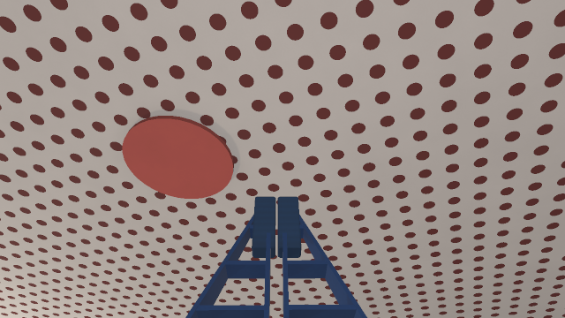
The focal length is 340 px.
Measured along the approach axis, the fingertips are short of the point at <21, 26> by 0.126 m.
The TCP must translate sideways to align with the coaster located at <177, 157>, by 0.083 m to the left.
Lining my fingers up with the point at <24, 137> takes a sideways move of 0.210 m to the left.
